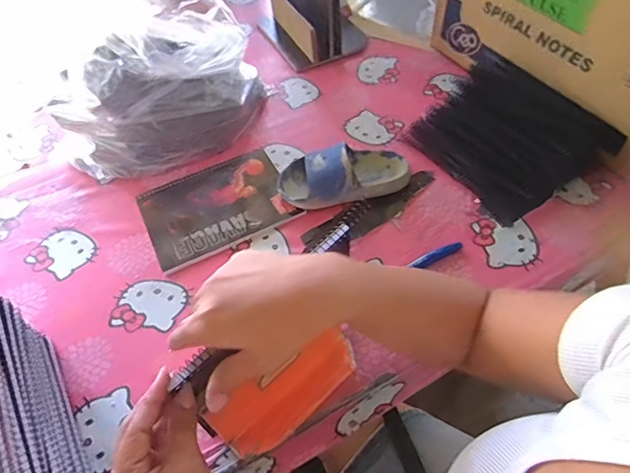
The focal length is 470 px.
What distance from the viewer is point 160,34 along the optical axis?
62.8cm

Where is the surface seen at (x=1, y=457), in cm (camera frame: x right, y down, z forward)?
(-21.5, 15.1, 32.5)

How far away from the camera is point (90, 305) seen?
576mm

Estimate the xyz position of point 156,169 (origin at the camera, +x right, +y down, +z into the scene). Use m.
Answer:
(-0.231, -0.098, 0.693)

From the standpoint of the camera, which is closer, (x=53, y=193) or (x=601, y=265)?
(x=601, y=265)

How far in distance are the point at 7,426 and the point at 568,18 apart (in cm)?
73.4

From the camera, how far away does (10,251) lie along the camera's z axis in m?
0.630

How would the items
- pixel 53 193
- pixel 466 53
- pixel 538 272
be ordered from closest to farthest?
1. pixel 538 272
2. pixel 53 193
3. pixel 466 53

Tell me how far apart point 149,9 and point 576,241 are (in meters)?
0.740

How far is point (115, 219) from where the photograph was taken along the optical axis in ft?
2.160

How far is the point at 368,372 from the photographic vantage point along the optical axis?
494mm

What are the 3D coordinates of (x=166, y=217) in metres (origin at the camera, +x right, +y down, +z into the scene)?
(-0.201, -0.026, 0.642)

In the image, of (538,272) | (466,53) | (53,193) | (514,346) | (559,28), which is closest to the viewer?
(514,346)

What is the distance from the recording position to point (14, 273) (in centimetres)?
60.7

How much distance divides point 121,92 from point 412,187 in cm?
41.4

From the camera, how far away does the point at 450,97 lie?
71.1cm

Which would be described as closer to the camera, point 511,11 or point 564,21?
point 564,21

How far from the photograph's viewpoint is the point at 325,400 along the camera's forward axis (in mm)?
487

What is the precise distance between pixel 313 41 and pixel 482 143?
1.184ft

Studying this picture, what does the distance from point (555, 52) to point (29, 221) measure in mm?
759

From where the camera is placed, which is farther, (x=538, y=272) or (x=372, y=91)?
(x=372, y=91)

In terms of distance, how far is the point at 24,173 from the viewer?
0.725 meters

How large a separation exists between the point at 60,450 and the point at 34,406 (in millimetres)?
44
